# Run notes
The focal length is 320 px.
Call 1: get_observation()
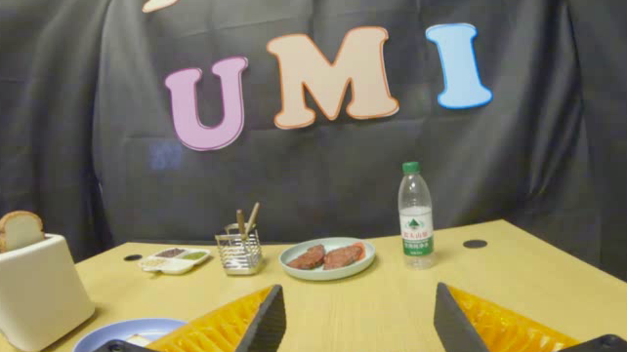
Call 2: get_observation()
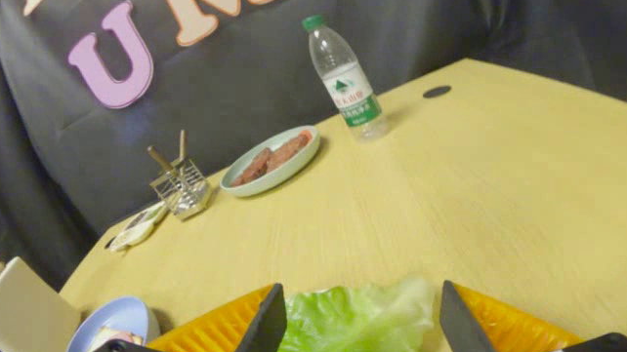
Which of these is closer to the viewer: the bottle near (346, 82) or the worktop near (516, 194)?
The worktop is closest.

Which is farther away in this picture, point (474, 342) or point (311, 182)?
It's point (311, 182).

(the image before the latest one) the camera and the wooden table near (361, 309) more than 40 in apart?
No.

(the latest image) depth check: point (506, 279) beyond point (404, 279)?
No.

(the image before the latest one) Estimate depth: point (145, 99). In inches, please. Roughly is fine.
Approximately 40 in.

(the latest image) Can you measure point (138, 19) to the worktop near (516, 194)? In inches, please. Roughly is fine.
Somewhere around 39 in.

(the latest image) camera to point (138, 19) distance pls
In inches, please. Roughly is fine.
28 in from the camera.

